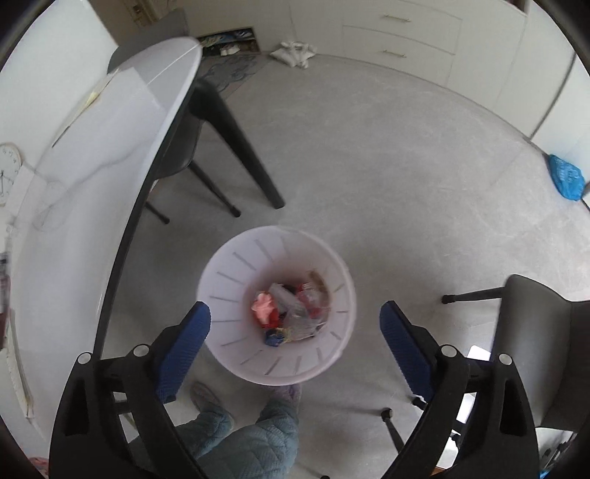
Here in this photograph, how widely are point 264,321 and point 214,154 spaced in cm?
103.1

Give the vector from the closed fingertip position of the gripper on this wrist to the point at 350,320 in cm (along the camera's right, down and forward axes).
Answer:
(7.8, 7.3, 17.2)

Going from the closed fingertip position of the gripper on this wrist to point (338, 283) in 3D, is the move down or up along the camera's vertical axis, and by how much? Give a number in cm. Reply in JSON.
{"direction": "down", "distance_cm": 3.4}

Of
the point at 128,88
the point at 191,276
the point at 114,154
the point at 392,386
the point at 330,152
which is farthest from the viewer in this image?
the point at 330,152

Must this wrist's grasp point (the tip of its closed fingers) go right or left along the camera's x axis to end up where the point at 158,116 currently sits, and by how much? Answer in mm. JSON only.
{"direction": "left", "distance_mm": 157}

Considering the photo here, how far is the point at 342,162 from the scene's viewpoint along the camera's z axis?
1.005 m

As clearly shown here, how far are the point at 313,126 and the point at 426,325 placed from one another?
3.603 feet

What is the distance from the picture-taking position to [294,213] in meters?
0.959

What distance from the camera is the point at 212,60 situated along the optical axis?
170.5 centimetres

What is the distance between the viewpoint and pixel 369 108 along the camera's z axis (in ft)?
3.611

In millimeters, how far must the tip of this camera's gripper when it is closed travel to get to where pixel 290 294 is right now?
374

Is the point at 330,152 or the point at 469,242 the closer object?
the point at 469,242

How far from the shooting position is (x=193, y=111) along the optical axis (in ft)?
1.398

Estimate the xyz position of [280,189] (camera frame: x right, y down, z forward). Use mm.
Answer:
(-62, -242, 1009)

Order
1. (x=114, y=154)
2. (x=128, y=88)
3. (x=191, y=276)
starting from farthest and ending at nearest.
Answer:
(x=191, y=276)
(x=128, y=88)
(x=114, y=154)

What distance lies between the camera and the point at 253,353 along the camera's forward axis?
39.2cm

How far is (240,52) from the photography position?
163.1cm

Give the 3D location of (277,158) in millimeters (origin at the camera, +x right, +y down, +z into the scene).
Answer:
(-82, -416, 1069)

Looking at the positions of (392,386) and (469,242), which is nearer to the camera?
(392,386)

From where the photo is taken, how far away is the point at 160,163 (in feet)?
0.595

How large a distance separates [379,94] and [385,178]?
2.208 ft

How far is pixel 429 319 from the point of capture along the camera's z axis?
0.733 meters

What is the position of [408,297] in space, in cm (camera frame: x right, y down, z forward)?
(43.7, 20.7, 77.6)

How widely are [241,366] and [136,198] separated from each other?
29.1 cm

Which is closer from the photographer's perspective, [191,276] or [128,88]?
[128,88]

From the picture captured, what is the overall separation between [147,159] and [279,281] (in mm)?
408

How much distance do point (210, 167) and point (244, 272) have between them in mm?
899
